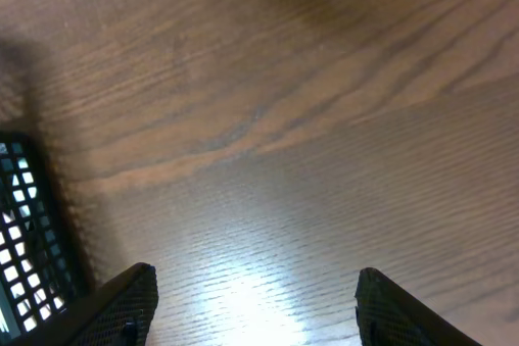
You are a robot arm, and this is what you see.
In the pointing direction, the distance still to close between the jaws and the black basket located at 4,262 is 0.10 m.
For the fingers to line up with the black basket located at 4,262, the hand should shift 0.16 m left.
